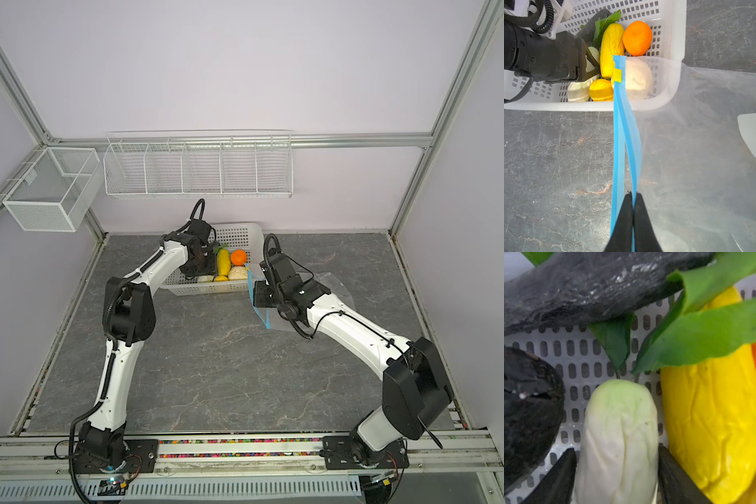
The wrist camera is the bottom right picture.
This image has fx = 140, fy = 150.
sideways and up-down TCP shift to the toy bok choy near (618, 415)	Right by 0.3 centimeters, then up by 4.0 centimeters
